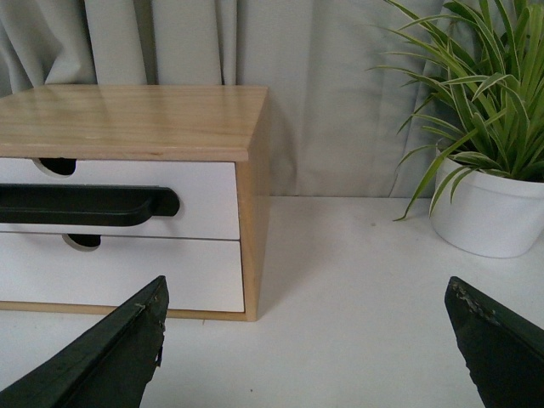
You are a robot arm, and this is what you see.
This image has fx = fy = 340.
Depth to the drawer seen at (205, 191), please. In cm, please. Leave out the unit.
29.5
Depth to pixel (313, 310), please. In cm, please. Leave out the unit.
40.2
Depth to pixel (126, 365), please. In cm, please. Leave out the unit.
7.7
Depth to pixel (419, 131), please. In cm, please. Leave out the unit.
54.6
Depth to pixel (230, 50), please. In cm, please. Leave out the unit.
48.7
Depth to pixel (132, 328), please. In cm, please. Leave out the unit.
7.8
